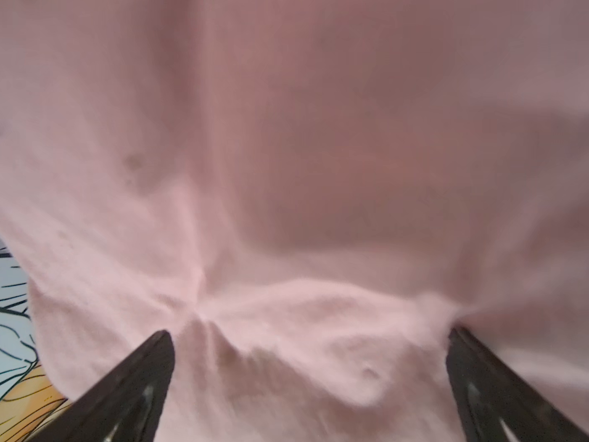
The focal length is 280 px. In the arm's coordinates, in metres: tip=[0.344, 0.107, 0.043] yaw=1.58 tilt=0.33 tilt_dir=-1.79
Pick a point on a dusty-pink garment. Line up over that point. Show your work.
Dusty-pink garment: at (202, 148)
Spot straight below the gripper: (321, 318)
Offset right in the picture ≈ -0.043 m
Offset up in the picture ≈ 0.057 m
Picture right, in the arm's axes = (cos(yaw), sin(yaw)) = (cos(1.58), sin(1.58)) = (-0.009, 1.000)
Picture up, in the arm's axes = (-sin(yaw), cos(yaw)) = (-1.000, -0.009)
Move = offset right * picture right + offset up * picture up = -0.043 * (-0.009, 1.000) + 0.057 * (-1.000, -0.009) = (-0.057, -0.044) m
Target = tip + move = (0.344, 0.107) + (-0.057, -0.044) = (0.287, 0.063) m
Distance to move = sqrt((-0.057)^2 + (-0.044)^2) = 0.072 m
Lined up before the move (within 0.02 m)? 0.072 >= 0.02, so no
